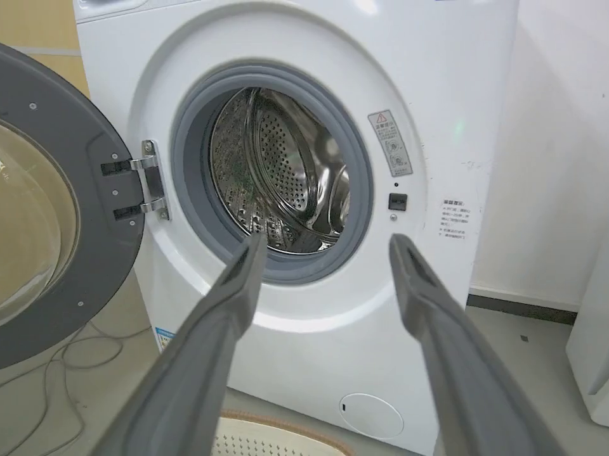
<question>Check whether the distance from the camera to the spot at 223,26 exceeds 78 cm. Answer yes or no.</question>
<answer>No.</answer>
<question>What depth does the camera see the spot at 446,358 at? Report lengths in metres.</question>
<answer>Depth: 0.066 m.</answer>
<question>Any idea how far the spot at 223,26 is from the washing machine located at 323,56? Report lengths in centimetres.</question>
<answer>Close to 14.5 cm.</answer>
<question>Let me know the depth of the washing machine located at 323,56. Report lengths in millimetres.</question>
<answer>Depth: 360 mm.</answer>
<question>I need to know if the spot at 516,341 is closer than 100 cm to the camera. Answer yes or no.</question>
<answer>Yes.</answer>
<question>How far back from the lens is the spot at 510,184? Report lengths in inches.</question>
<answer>29.1 in or so.</answer>
